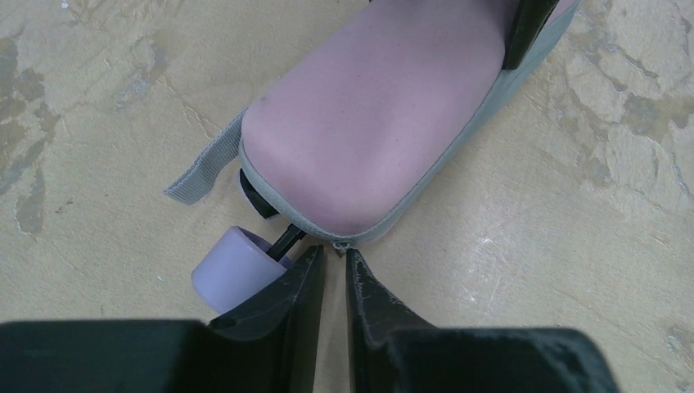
Work out how far the spot at 434,129 is from the spot at 601,108. Answer in metres. Leave out the unit.
0.131
What's the distance from my viewpoint to the spot at 601,108, in metres? Leave out the unit.
0.195
How far away does the spot at 307,274 sit from the point where this was shot, in metres? Leave out the unit.
0.110
What's the z-distance of the spot at 381,37 from the camera, in metres? Leave out the unit.
0.135
Between the spot at 434,129 and the spot at 599,38, which is at greater depth?
spot at 599,38
Quick one: depth of the spot at 428,264, in metres? Leave out the unit.
0.174
